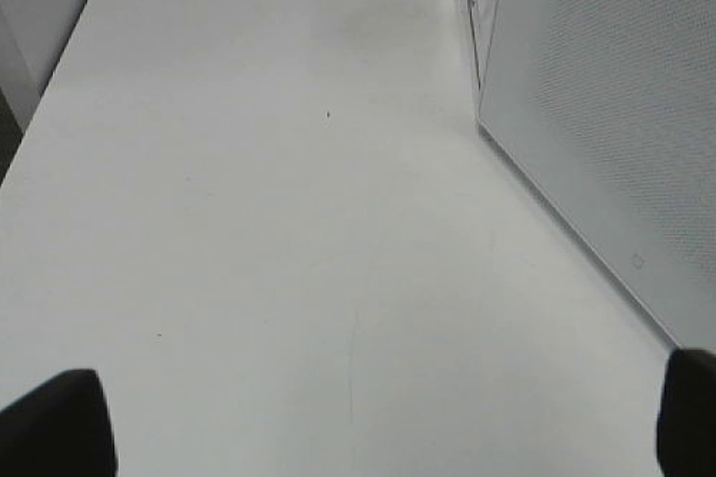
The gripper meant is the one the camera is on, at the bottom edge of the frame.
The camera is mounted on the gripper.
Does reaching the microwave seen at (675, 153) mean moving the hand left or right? Right
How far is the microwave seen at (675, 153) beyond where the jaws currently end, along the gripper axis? 10.3 in
